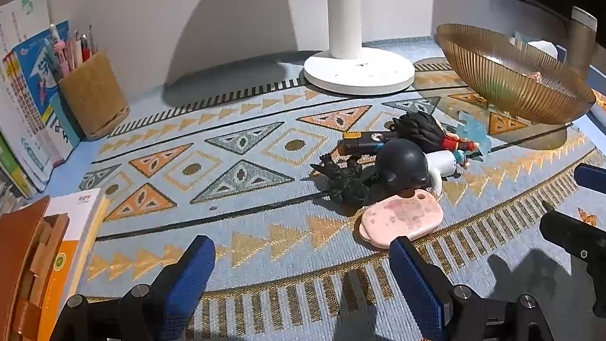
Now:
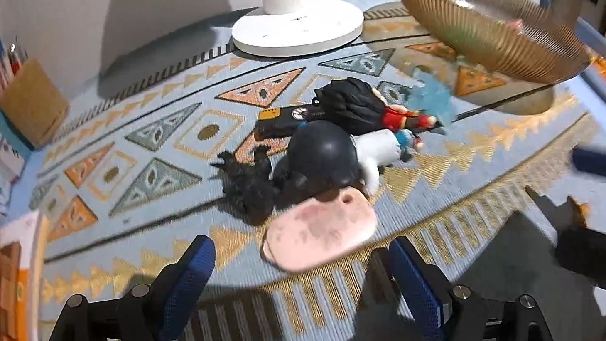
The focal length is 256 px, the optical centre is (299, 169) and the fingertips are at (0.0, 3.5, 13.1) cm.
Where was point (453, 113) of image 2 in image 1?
[488, 146]
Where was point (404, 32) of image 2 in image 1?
[446, 83]
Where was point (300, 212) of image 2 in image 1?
[387, 204]
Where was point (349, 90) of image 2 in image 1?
[421, 119]
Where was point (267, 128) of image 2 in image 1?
[352, 145]
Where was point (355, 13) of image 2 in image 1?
[408, 65]
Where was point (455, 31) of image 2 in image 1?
[487, 82]
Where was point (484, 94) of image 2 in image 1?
[510, 134]
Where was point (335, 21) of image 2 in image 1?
[393, 70]
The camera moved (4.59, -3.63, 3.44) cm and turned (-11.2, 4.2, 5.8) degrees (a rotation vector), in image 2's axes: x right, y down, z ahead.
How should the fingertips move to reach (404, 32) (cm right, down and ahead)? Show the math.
In image 1: (446, 83)
Lens distortion: too large to triangulate
Depth ≈ 25.4 cm
Right of the camera ≈ 12.5 cm
Down from the camera ≈ -16.4 cm
From the fingertips = (right, down, depth) − fingertips = (12.5, -16.4, 25.4) − (0.0, 3.5, 13.1) = (12.5, -19.9, 12.3) cm
If I closed now, would that point be between the fingertips? no
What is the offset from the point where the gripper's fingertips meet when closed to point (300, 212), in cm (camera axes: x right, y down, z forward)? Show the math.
In image 1: (387, 204)
Lens distortion: too large to triangulate
Depth ≈ 12.8 cm
Right of the camera = (x − centre x) × depth / focal length = (300 − 299) × 12.8 / 256 = 0.1 cm
Down from the camera = (y − centre y) × depth / focal length = (212 − 169) × 12.8 / 256 = 2.1 cm
From the fingertips = (right, down, depth) − fingertips = (0.1, 2.1, 12.8) − (0.0, 3.5, 13.1) = (0.1, -1.4, -0.3) cm
If I closed now, would that point be between the fingertips? maybe
